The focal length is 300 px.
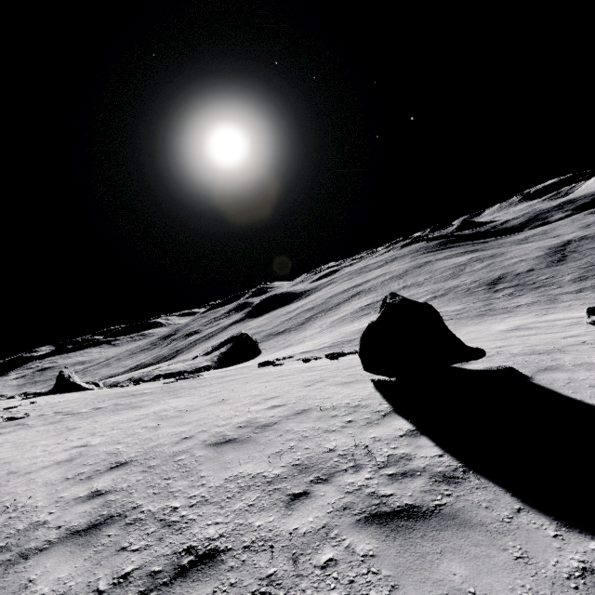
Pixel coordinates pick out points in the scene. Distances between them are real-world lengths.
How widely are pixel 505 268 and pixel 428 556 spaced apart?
51.6 meters

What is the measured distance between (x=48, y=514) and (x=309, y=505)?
15.1 feet

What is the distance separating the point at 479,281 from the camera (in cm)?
4238

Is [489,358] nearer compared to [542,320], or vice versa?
[489,358]

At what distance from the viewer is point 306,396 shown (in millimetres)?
8508

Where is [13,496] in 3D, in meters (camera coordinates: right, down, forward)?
(-5.69, 4.00, 5.96)

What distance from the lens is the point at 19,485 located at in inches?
254

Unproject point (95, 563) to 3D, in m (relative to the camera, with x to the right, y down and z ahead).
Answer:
(-2.48, 3.26, 3.65)

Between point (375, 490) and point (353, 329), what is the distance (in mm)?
31934

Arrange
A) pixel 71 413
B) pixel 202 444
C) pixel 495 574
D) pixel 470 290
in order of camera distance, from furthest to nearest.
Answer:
1. pixel 470 290
2. pixel 71 413
3. pixel 202 444
4. pixel 495 574

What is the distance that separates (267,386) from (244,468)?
19.9 feet

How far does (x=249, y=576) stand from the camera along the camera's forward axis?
3.03 m

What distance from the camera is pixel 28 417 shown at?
15.7 metres

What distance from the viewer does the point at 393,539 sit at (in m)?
3.09

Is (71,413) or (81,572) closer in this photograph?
(81,572)

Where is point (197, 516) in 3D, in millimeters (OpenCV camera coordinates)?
(-1387, 3039, 4129)

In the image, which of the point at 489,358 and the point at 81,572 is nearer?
the point at 81,572

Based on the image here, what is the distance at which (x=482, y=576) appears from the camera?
256cm

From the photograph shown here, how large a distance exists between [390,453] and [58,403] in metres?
23.6

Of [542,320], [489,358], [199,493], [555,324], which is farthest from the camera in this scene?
[542,320]

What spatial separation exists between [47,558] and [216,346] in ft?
193

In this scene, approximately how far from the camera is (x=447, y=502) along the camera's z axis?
11.2 feet

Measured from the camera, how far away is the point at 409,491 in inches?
147
